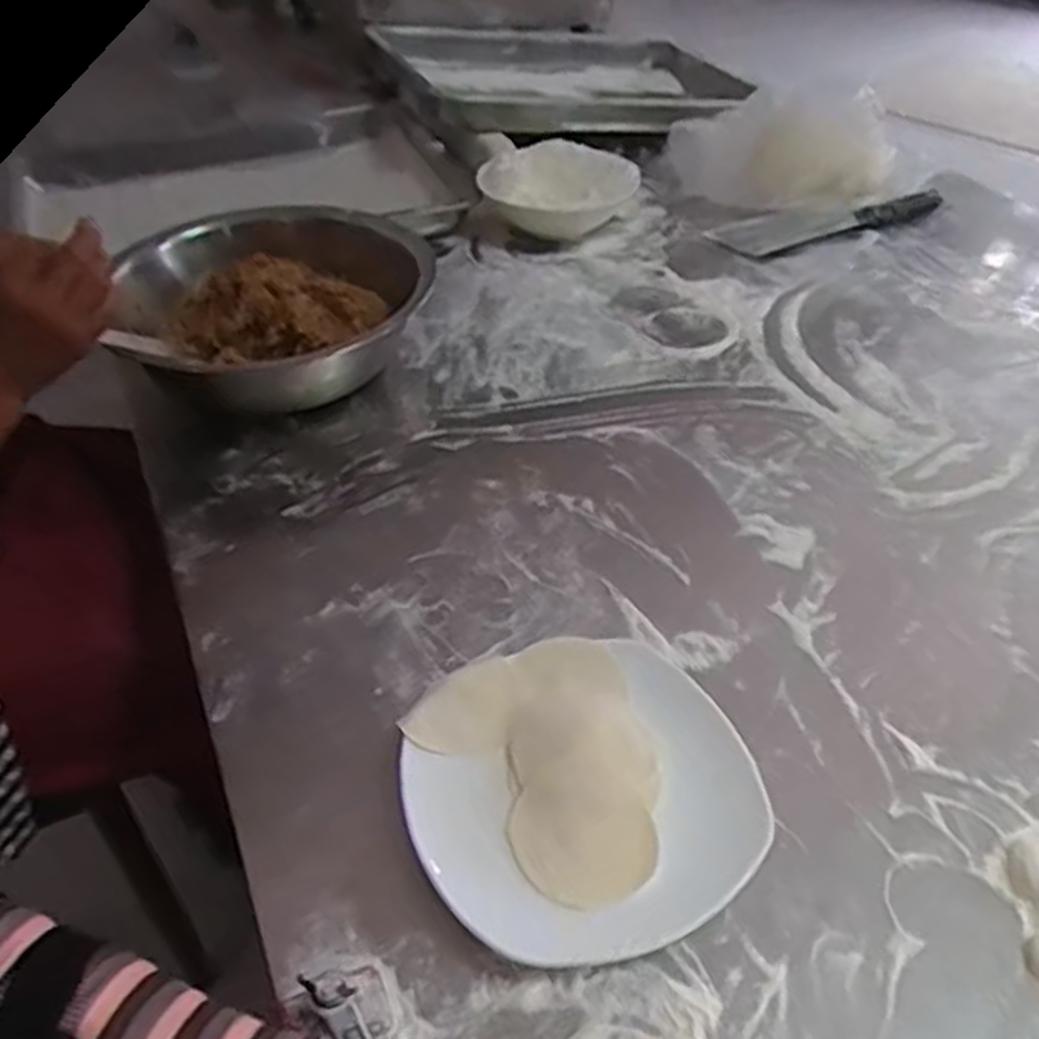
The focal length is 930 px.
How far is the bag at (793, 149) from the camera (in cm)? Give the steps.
Edge pixels: (666, 153), (894, 153)
Physical size ≈ 25.3 cm
Size in pixels = 894 − 666 = 228 px
Depth = focal length × physical size ÷ size in pixels = 930 × 25.3 ÷ 228 = 103.2 cm
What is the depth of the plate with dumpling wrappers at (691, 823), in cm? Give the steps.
Edge pixels: (435, 890), (744, 740)
Physical size ≈ 18.4 cm
Size in pixels = √((744 − 435)² + (890 − 740)²) = 343 px
Depth = focal length × physical size ÷ size in pixels = 930 × 18.4 ÷ 343 = 49.9 cm
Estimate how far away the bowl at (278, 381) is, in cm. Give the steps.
Edge pixels: (112, 285), (433, 285)
Physical size ≈ 28.7 cm
Size in pixels = 433 − 112 = 321 px
Depth = focal length × physical size ÷ size in pixels = 930 × 28.7 ÷ 321 = 83.1 cm
